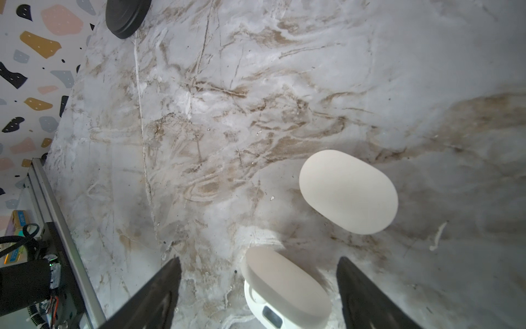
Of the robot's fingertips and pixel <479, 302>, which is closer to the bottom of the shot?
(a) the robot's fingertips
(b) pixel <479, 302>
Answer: (b)
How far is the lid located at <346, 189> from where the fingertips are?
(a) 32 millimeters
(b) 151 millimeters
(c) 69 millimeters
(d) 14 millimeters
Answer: (c)
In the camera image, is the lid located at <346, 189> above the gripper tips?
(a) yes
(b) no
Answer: (a)
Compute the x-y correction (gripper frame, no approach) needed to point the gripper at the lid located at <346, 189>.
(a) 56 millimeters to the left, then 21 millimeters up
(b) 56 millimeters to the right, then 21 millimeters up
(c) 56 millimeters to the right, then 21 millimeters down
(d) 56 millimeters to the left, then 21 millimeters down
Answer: (b)
